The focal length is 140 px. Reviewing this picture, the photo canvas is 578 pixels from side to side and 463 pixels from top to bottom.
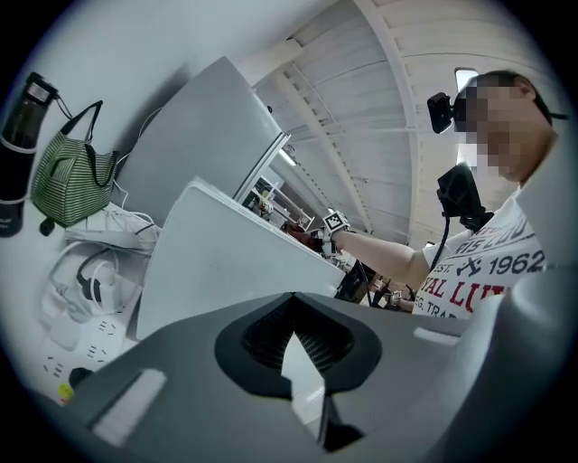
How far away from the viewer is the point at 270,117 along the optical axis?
60.3cm

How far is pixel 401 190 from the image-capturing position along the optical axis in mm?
2252

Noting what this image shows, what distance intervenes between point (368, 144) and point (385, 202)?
1.696 meters

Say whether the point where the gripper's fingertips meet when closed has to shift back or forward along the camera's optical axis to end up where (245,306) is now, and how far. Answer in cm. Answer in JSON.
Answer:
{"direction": "back", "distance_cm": 2.8}

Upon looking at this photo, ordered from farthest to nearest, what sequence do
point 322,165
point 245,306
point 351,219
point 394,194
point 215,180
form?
point 351,219 > point 322,165 > point 394,194 > point 215,180 > point 245,306

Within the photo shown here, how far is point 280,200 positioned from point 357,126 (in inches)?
113.55

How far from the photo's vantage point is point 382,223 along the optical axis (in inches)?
151.56

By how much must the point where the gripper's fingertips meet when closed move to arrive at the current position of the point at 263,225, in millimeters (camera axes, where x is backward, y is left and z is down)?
(-65, 43, -58)

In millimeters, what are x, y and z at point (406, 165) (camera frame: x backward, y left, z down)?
(-1694, -1898, -1037)

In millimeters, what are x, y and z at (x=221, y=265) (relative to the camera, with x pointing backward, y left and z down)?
(-156, 84, 45)

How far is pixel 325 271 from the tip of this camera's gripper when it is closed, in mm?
230

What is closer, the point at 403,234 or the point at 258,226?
the point at 258,226

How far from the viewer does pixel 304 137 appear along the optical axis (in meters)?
2.588

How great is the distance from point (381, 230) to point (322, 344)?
4970mm

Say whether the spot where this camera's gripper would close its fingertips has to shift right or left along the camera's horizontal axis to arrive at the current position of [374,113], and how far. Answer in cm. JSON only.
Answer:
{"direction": "right", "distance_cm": 110.7}

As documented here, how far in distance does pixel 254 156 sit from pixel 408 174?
259.0cm

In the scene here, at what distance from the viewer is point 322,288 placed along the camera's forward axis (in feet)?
1.134

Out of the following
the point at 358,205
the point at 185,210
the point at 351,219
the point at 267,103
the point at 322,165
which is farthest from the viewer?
the point at 351,219

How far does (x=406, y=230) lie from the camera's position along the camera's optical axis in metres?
3.210

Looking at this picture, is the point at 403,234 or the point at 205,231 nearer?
the point at 205,231

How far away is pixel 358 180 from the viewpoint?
115.58 inches

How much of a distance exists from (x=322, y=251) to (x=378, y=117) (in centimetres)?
205.7

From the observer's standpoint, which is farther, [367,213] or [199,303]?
[367,213]

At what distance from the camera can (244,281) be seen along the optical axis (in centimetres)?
18.4

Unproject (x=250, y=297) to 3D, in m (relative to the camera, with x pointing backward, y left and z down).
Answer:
(-0.201, 0.063, 0.110)

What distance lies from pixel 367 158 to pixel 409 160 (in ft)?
2.514

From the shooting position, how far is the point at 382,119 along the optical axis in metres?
1.318
